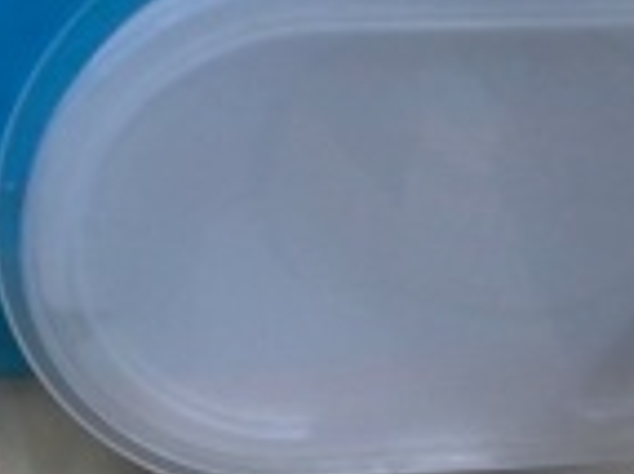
From where the camera sits, does point [374, 471] lie nearer than point [246, 374]? Write 1 for yes and 0 for no.
0
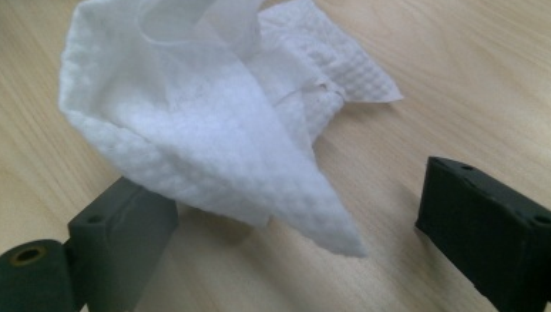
From where the camera sits, does point [225, 193] lie nearer than point [306, 260]? Write 1 for yes and 0 for no.
1
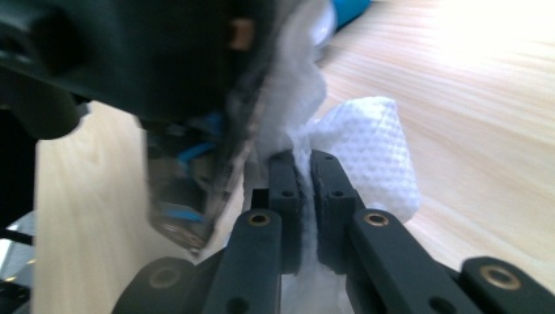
From where the camera sits, does point [550, 140] lie nearer than point [490, 51]? Write 1 for yes and 0 for no.
1
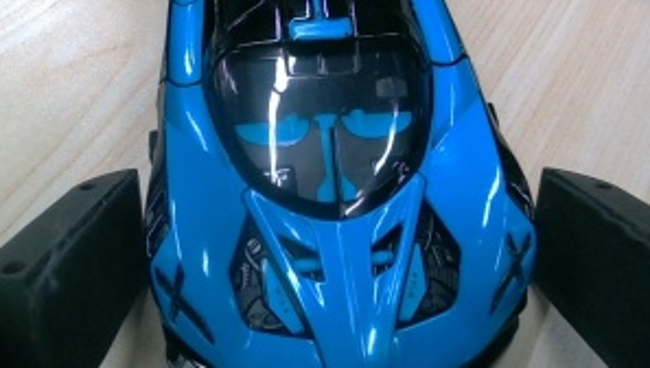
From where the camera sits, does point [289, 174] lie nearer than point [602, 27]? Write 1 for yes and 0 for no.
1
